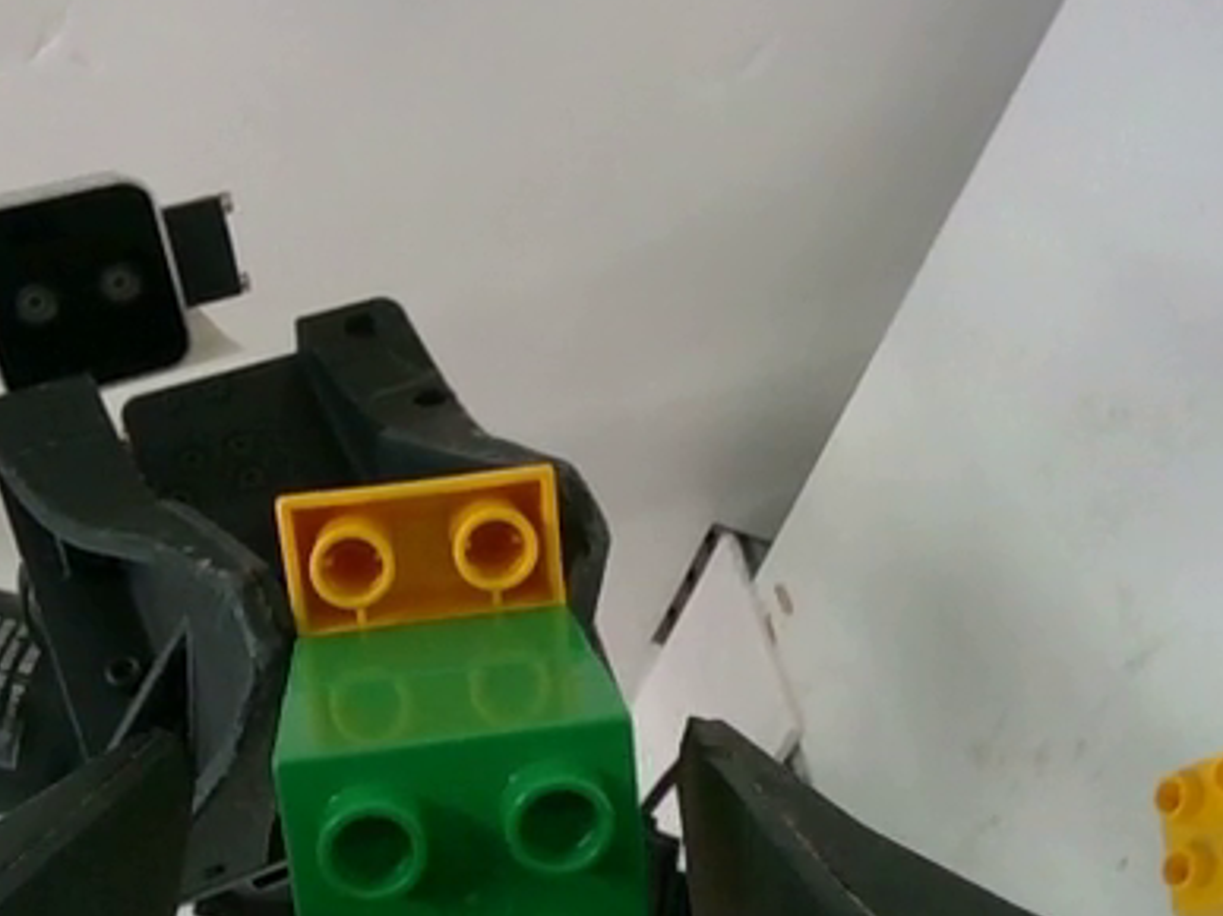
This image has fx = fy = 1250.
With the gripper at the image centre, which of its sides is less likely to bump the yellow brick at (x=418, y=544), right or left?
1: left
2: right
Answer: 2
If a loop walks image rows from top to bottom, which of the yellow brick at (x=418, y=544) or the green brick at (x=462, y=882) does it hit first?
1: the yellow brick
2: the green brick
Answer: 1
